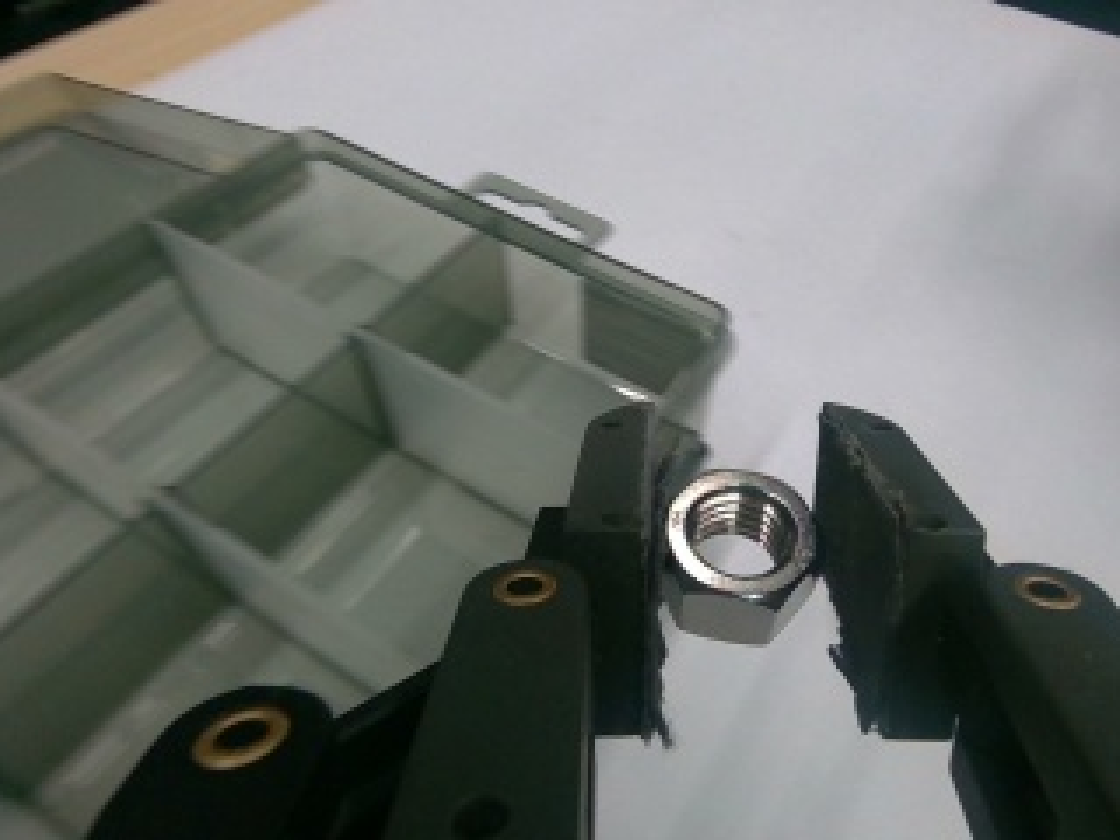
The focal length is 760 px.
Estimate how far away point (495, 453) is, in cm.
16.4
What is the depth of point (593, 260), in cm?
18.4
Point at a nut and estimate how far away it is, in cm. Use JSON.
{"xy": [729, 607], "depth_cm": 8.9}
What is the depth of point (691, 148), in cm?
28.5
